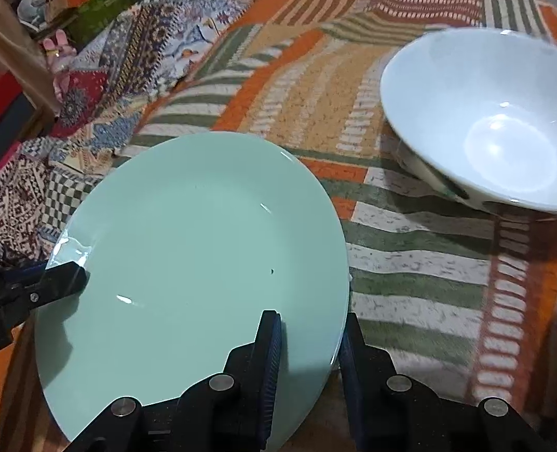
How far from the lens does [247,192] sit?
169mm

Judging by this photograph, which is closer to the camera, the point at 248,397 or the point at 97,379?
the point at 248,397

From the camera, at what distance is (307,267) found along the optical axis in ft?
0.451

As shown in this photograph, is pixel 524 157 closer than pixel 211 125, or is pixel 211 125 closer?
pixel 524 157

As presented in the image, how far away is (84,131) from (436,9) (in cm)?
63.0

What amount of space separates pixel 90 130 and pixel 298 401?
2.037 ft

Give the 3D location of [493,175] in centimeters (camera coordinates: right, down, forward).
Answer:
(11.6, -2.9, 14.5)

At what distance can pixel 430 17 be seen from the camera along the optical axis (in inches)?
12.79

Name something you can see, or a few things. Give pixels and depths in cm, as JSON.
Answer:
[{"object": "white bowl", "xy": [512, 129], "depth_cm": 15.3}, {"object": "mint plate", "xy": [200, 254], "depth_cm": 16.7}]

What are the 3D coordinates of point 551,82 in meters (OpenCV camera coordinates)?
(0.163, -0.093, 0.128)

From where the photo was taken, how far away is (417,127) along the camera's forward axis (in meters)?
0.142

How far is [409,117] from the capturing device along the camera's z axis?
14.2 centimetres

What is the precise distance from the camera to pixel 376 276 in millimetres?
146

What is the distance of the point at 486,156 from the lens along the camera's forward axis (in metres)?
0.153

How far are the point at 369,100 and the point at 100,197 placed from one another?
193 millimetres

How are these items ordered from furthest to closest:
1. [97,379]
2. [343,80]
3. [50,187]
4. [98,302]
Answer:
[50,187]
[343,80]
[98,302]
[97,379]

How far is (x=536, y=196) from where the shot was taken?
12.7 cm

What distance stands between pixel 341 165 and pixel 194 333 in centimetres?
12.3
